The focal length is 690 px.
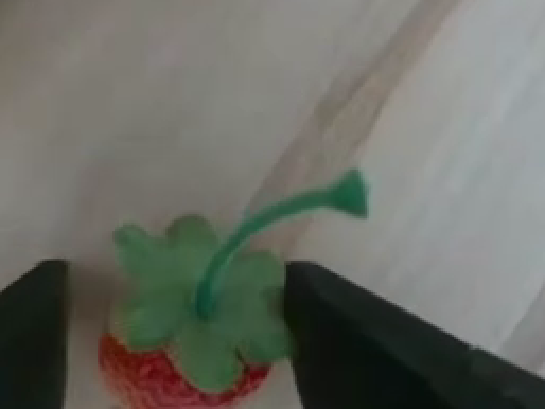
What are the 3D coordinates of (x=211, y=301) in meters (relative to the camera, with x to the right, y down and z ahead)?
(-0.009, 0.013, 0.094)

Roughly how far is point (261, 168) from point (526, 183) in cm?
4.3

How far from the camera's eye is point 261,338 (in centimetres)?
9.6

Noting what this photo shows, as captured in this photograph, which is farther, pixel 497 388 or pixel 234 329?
pixel 234 329

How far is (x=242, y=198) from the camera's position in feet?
0.362

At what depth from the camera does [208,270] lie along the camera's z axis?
9.6cm

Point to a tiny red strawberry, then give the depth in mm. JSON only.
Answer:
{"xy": [177, 352], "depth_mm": 91}

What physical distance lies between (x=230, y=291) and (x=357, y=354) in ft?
0.067

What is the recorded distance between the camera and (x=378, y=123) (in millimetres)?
115

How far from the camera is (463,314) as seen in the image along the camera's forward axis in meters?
0.119

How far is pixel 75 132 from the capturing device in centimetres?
10.4

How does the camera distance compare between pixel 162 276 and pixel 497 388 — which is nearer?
pixel 497 388

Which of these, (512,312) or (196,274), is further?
(512,312)

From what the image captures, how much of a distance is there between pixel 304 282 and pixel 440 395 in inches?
1.35

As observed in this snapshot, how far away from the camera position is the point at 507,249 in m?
0.121

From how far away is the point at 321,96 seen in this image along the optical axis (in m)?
0.113

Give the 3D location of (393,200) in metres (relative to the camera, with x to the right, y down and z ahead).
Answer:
(0.018, -0.001, 0.116)
